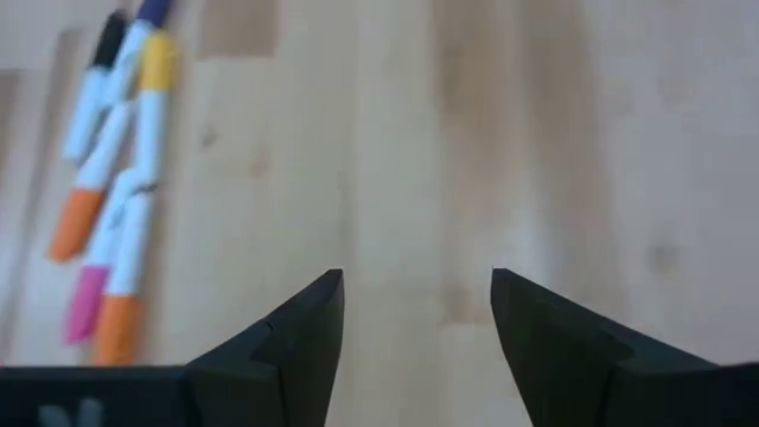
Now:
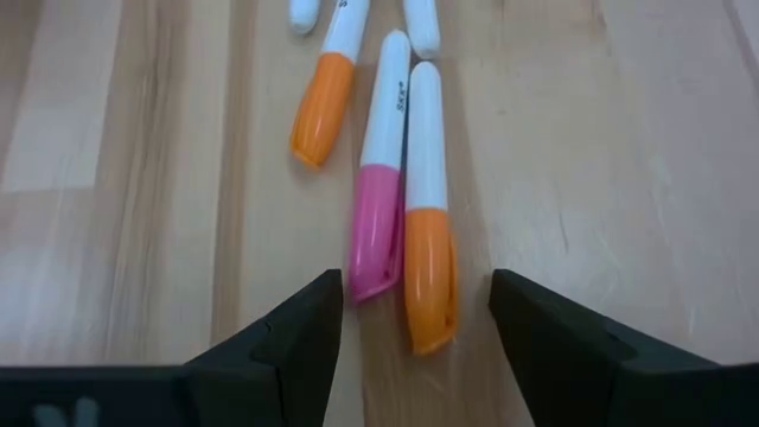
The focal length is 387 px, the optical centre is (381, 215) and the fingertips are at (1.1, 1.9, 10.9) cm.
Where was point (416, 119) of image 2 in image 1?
[122, 235]
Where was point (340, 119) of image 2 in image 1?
[85, 228]
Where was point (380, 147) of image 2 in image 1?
[96, 253]
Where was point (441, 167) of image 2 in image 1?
[128, 266]
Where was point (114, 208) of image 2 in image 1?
out of view
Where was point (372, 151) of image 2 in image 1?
[91, 254]
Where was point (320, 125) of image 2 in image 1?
[66, 237]
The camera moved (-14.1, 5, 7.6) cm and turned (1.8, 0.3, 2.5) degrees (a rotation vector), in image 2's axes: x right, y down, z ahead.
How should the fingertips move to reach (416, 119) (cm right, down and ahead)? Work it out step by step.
Same point in image 1: (122, 235)
Lens distortion: small
Without the rotation = (122, 235) rotated by (-1.8, -0.3, -2.5) degrees = (120, 259)
Disparity in x = 120 - 416 = -296 px
Pixels from centre = 120 - 381 = -261 px
Depth = (focal length * move right - pixels from centre * move ahead) / disparity = (387 * (-14.1) - (-261) * 7.6) / (-296) = (-5456.7 - (-1983.6)) / (-296) = -3473.1 / (-296) = 11.7 cm
Right of the camera = (x - centre x) * depth / focal length = (416 - 381) * 11.7 / 387 = 1.1 cm
Down from the camera = (y - centre y) * depth / focal length = (119 - 215) * 11.7 / 387 = -2.9 cm
Offset = (right, down, depth) - fingertips = (1.1, -2.9, 11.7) - (1.1, 1.9, 10.9) = (0.0, -4.8, 0.8) cm
Between the fingers? no
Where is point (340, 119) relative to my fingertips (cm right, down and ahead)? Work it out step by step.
Same point in image 1: (85, 228)
Lens distortion: small
Without the rotation = (85, 228) rotated by (-1.8, -0.3, -2.5) degrees = (82, 253)
Disparity in x = 82 - 340 = -258 px
Pixels from centre = 82 - 381 = -299 px
Depth = (focal length * move right - pixels from centre * move ahead) / disparity = (387 * (-14.1) - (-299) * 7.6) / (-258) = (-5456.7 - (-2272.4)) / (-258) = -3184.3 / (-258) = 12.3 cm
Right of the camera = (x - centre x) * depth / focal length = (340 - 381) * 12.3 / 387 = -1.3 cm
Down from the camera = (y - centre y) * depth / focal length = (119 - 215) * 12.3 / 387 = -3.1 cm
Offset = (right, down, depth) - fingertips = (-1.3, -3.1, 12.3) - (1.1, 1.9, 10.9) = (-2.4, -5.0, 1.4) cm
Between the fingers? no
